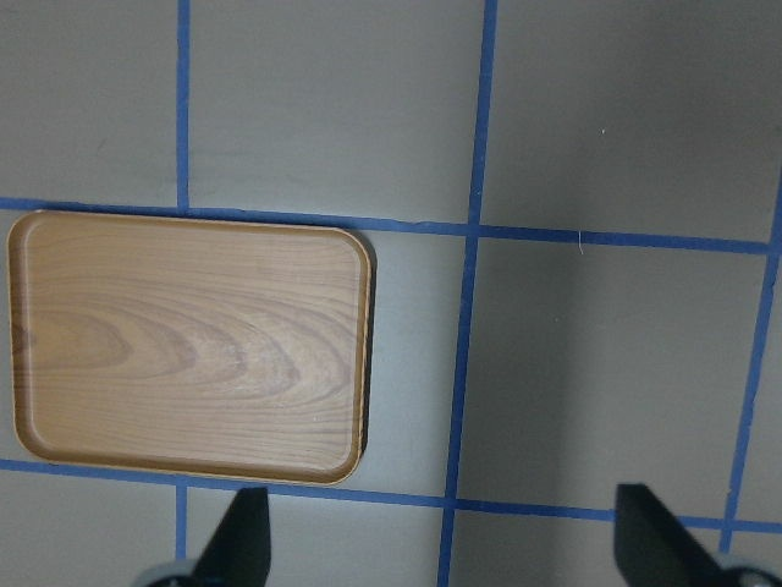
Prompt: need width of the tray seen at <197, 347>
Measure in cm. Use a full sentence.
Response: The width across the tray seen at <197, 347> works out to 31.4 cm.

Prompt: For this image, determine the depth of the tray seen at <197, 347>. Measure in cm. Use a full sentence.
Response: The estimated depth of the tray seen at <197, 347> from the camera is 49.2 cm.

